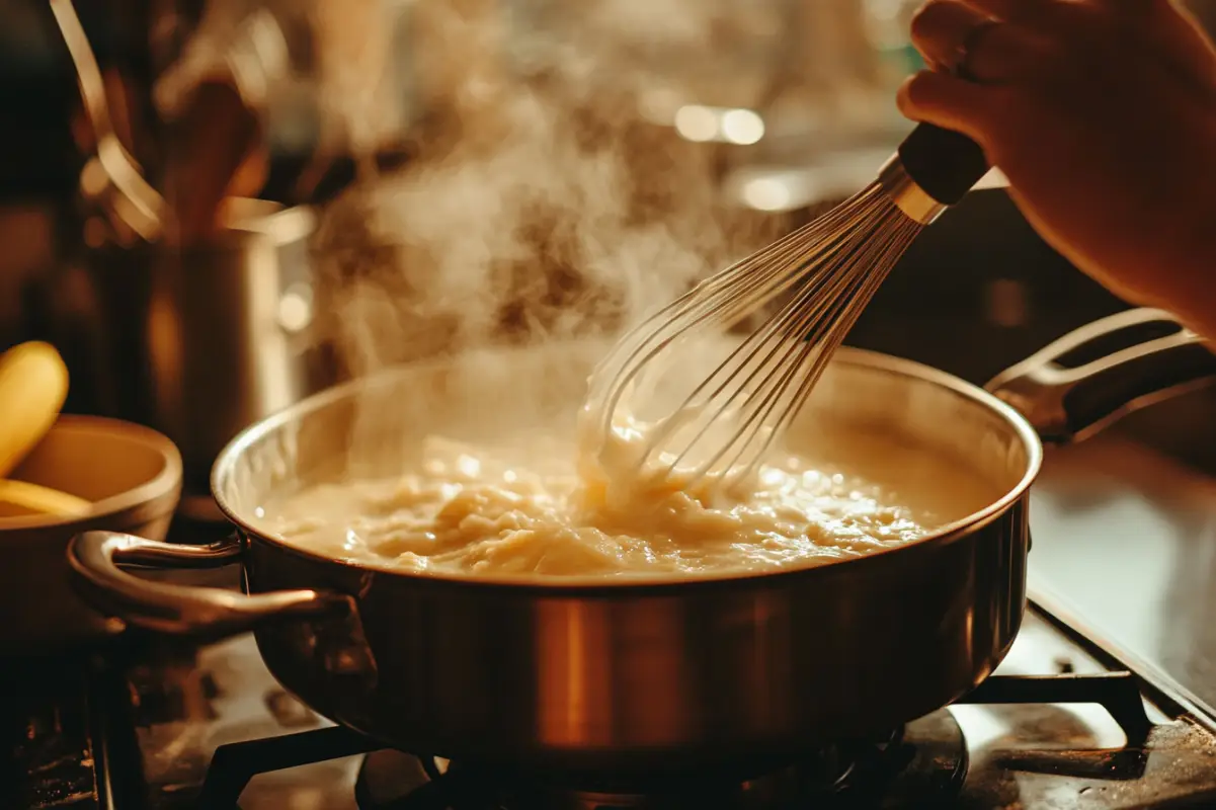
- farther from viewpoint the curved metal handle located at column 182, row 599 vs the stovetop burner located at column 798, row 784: stovetop burner
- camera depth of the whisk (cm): 64.4
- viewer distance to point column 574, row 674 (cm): 49.9
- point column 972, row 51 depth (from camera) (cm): 57.2
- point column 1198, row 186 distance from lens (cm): 56.4
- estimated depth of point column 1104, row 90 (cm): 57.0
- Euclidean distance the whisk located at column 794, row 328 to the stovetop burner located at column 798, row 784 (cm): 17.1
